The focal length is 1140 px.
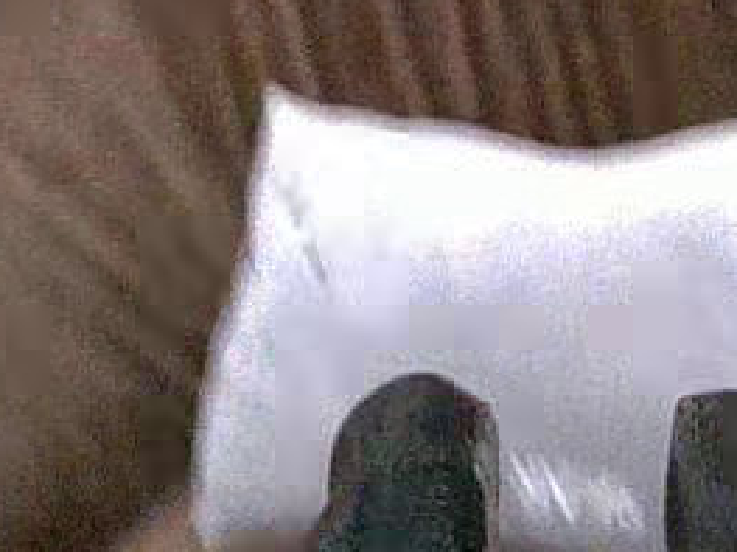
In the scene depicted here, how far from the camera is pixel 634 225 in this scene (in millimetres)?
512

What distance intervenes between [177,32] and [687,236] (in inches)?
14.87

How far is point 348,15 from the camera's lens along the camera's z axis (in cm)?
71.4

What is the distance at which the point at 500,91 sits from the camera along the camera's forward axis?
694 millimetres

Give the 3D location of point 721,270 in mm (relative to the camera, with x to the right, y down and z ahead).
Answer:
(155, -2, 486)

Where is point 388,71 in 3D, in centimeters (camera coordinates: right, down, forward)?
(1.4, -12.5, 71.2)

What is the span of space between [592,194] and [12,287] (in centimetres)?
36.2

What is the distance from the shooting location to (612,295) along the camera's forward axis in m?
0.510

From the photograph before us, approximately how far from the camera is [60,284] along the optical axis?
716 mm

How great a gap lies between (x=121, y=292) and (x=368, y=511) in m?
0.676

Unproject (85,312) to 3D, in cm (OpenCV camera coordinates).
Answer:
(-17.2, 2.4, 72.2)

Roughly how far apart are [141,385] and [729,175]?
408mm

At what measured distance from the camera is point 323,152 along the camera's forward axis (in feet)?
2.091

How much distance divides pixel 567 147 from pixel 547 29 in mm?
71

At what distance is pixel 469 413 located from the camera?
8.9 centimetres

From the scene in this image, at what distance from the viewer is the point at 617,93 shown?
66.9 centimetres

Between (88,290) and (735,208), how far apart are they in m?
0.409

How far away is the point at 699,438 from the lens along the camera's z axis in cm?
8.8
